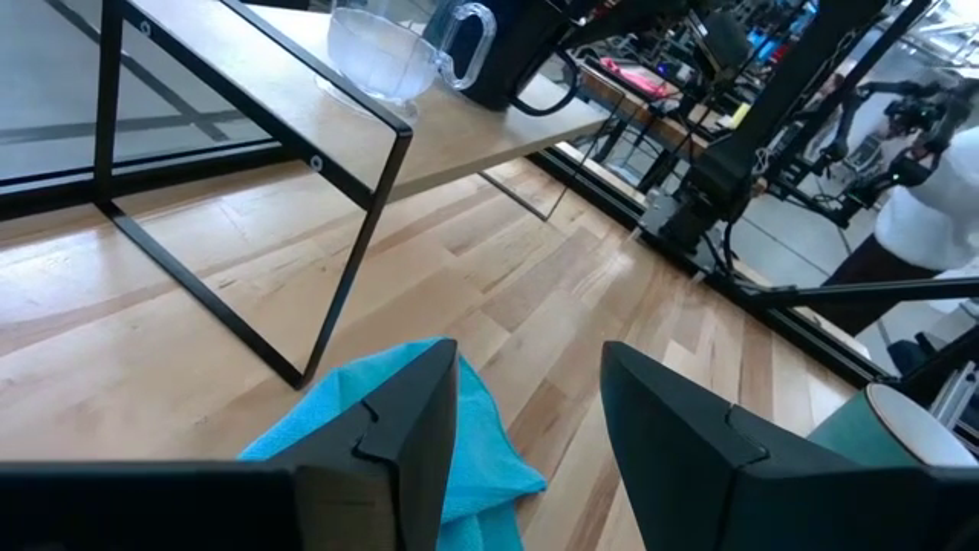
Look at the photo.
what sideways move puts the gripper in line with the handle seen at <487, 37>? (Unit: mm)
left: 14
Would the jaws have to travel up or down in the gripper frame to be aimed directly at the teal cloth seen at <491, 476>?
down
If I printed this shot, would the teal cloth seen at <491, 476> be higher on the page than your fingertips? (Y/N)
N
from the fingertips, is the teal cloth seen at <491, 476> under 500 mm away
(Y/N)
Y
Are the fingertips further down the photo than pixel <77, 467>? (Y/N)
N
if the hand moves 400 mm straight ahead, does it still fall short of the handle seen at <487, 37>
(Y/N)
N
